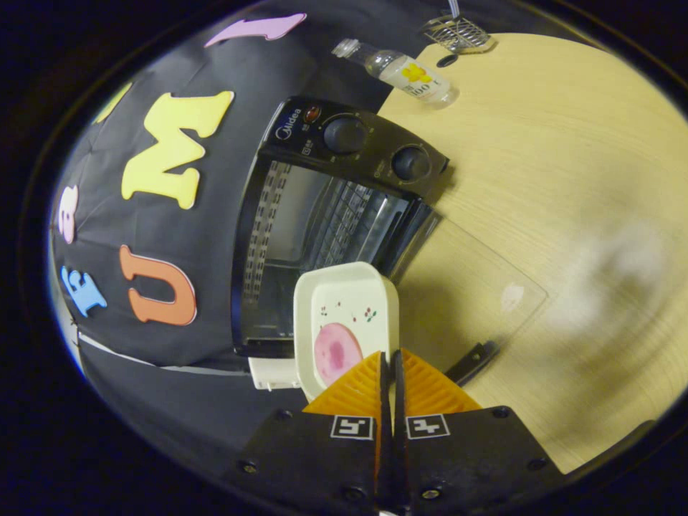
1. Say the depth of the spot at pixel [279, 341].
30.1 cm
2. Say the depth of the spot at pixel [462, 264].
20.0 cm
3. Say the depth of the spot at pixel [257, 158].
15.6 cm
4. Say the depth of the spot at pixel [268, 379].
52.5 cm
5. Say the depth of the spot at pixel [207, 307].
55.8 cm
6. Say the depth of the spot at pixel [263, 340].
29.5 cm
